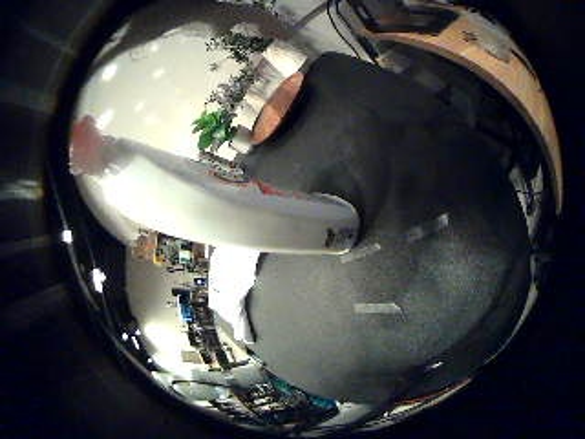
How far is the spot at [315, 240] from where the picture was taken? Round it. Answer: 3 in
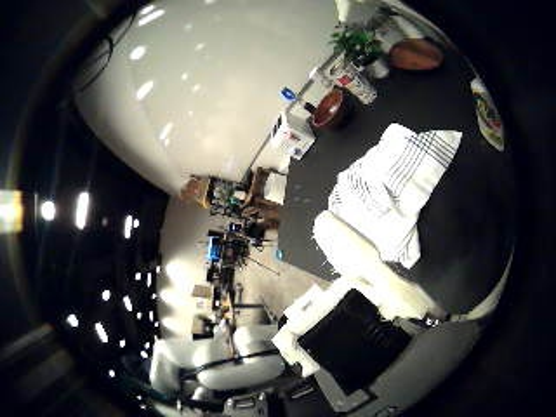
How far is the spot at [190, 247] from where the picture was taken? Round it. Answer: 186 in
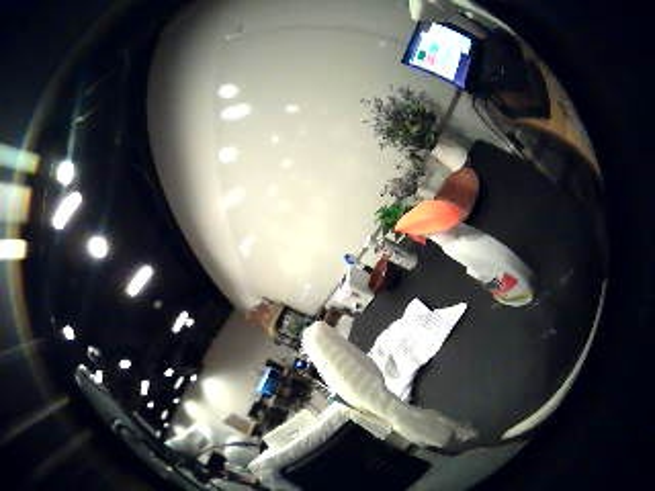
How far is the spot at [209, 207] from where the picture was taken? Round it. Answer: 71 in
